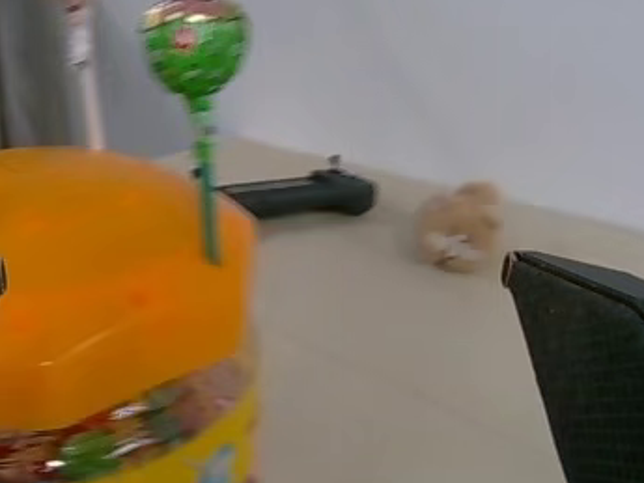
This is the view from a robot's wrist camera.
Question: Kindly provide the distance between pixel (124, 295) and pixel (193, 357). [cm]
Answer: 2.7 cm.

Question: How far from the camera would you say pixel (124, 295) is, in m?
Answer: 0.189 m.

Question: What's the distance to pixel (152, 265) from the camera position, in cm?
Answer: 19.9 cm.

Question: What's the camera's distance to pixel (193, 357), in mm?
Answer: 202 mm.

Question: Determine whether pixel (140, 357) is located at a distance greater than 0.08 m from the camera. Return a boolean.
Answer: True

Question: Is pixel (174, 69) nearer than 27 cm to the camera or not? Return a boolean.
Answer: True

